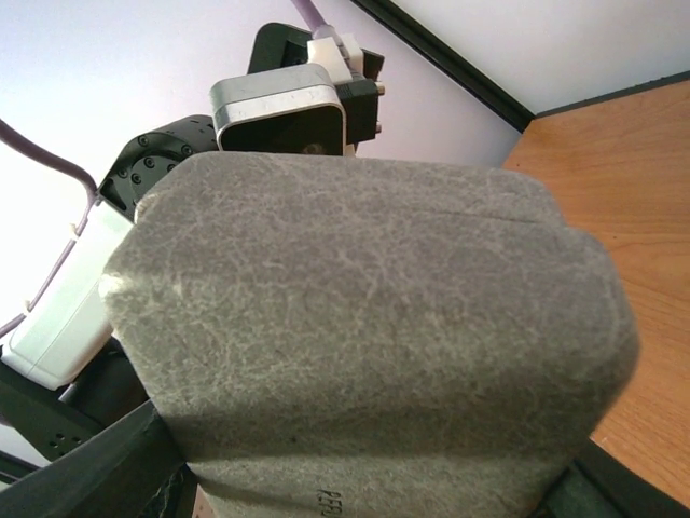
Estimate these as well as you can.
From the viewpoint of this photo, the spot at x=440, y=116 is 29 in away.
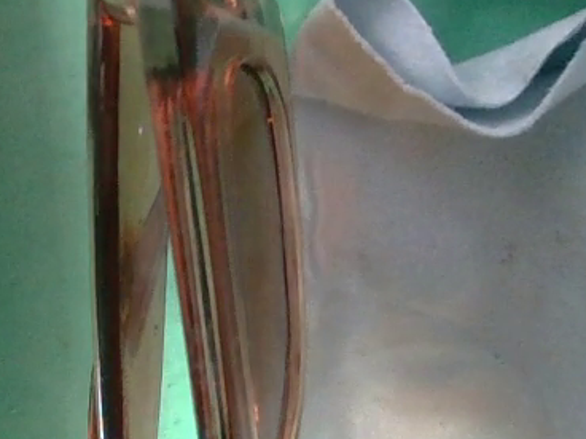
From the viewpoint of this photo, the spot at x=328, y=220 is 5 in away.
